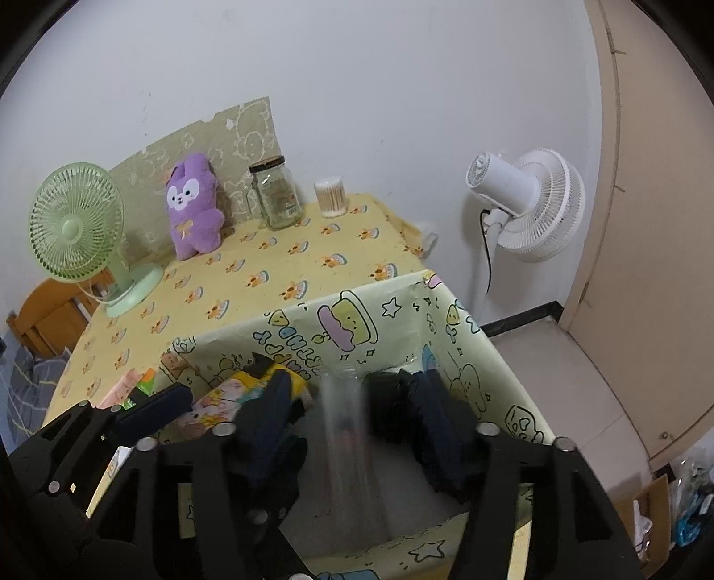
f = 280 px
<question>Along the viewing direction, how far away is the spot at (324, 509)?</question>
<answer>14.7 centimeters</answer>
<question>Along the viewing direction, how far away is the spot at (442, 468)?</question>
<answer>6.7 centimeters</answer>
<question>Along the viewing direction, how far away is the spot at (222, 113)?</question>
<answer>43.3 centimeters</answer>
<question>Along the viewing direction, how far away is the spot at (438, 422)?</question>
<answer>8.0 centimeters</answer>
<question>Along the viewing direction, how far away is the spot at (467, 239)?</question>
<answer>75.6 centimeters</answer>
